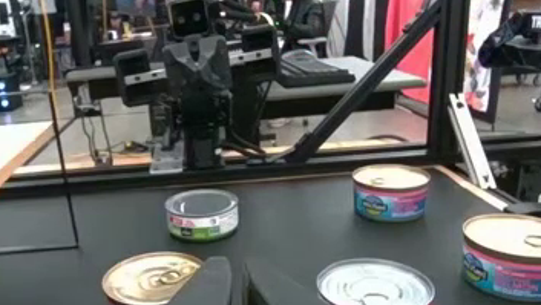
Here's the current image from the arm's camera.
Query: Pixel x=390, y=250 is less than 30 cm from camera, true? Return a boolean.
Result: false
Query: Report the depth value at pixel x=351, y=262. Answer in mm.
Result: About 438 mm from the camera.
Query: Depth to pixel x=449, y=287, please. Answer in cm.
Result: I'd say 46.9 cm.
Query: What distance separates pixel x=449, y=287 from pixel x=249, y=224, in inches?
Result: It comes to 9.5 in.
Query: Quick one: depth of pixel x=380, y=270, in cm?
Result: I'd estimate 42.7 cm.
